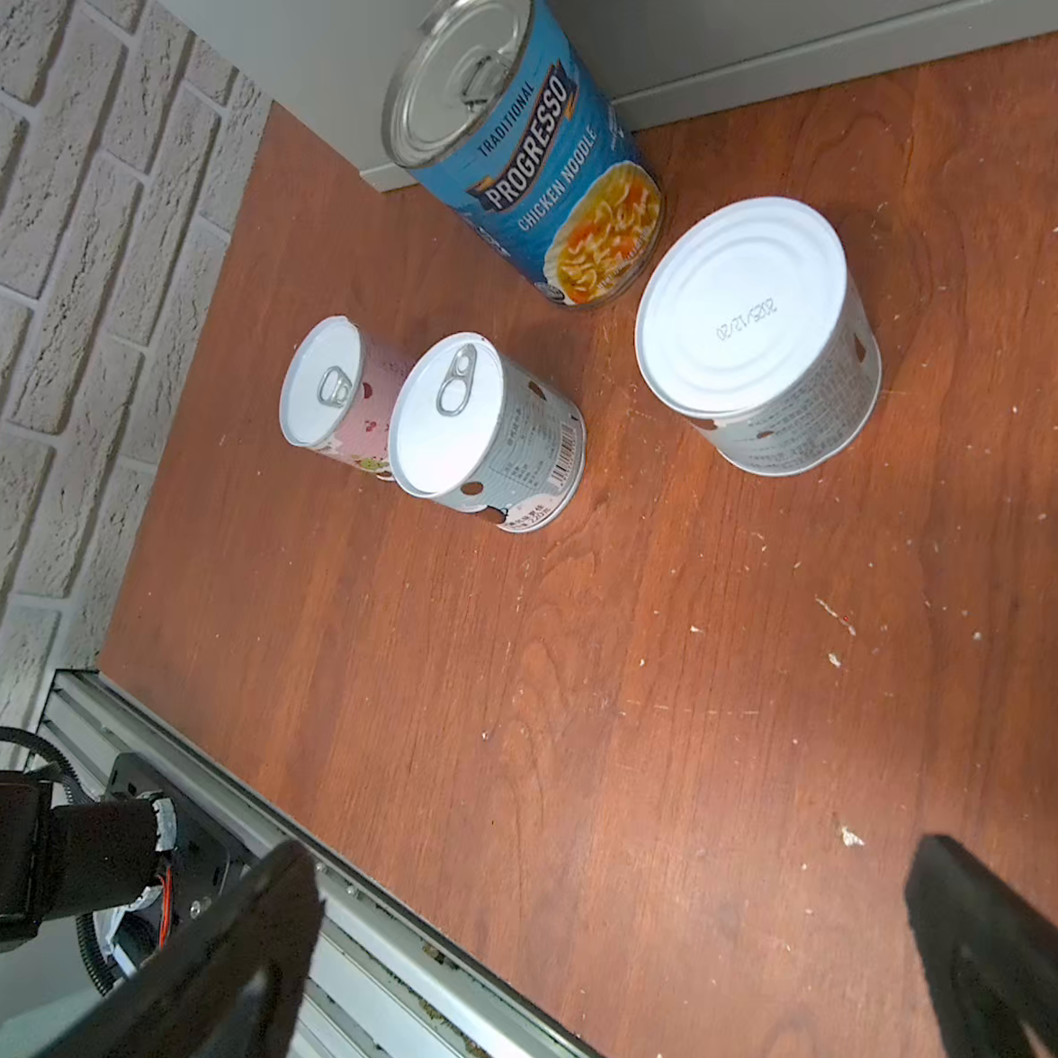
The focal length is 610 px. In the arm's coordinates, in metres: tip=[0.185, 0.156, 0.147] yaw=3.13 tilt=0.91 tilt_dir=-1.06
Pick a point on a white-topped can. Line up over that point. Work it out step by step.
White-topped can: pixel (757, 354)
Where the gripper would land: (828, 784)
Gap right in the picture ≈ 0.005 m, ignoring height (the point only appears left of the landing spot because of the viewpoint)
Gap up in the picture ≈ 0.129 m
Picture right, in the arm's axes = (cos(yaw), sin(yaw)) = (cos(3.13), sin(3.13)) = (-1.000, 0.012)
Picture up, in the arm's axes = (-sin(yaw), cos(yaw)) = (-0.012, -1.000)
Move = gap right × picture right + gap up × picture up = 0.005 × (-1.000, 0.012) + 0.129 × (-0.012, -1.000) = (-0.007, -0.129) m
Goal = tip + move = (0.185, 0.156) + (-0.007, -0.129) = (0.178, 0.027) m
Distance to move = √((-0.007)² + (-0.129)²) = 0.129 m
Already lined up (within 0.02 m)? 0.129 ≥ 0.02, so no
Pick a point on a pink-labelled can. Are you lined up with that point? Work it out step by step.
Pink-labelled can: pixel (344, 380)
Where the gripper would land: (828, 784)
Gap right in the picture ≈ -0.226 m
Gap up in the picture ≈ 0.190 m
Picture right, in the arm's axes = (cos(yaw), sin(yaw)) = (cos(3.13), sin(3.13)) = (-1.000, 0.012)
Picture up, in the arm's axes = (-sin(yaw), cos(yaw)) = (-0.012, -1.000)
Move = gap right × picture right + gap up × picture up = -0.226 × (-1.000, 0.012) + 0.190 × (-0.012, -1.000) = (0.224, -0.193) m
Goal = tip + move = (0.185, 0.156) + (0.224, -0.193) = (0.409, -0.037) m
Distance to move = √(0.224² + (-0.193)²) = 0.296 m
Lined up (within 0.02 m)? 0.296 ≥ 0.02, so no
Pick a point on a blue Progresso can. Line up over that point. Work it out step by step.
Blue Progresso can: pixel (506, 132)
Where the gripper would land: (828, 784)
Gap right in the picture ≈ -0.076 m
Gap up in the picture ≈ 0.226 m
Picture right, in the arm's axes = (cos(yaw), sin(yaw)) = (cos(3.13), sin(3.13)) = (-1.000, 0.012)
Picture up, in the arm's axes = (-sin(yaw), cos(yaw)) = (-0.012, -1.000)
Move = gap right × picture right + gap up × picture up = -0.076 × (-1.000, 0.012) + 0.226 × (-0.012, -1.000) = (0.073, -0.227) m
Goal = tip + move = (0.185, 0.156) + (0.073, -0.227) = (0.258, -0.071) m
Distance to move = √(0.073² + (-0.227)²) = 0.238 m
Already lined up (within 0.02 m)? 0.238 ≥ 0.02, so no
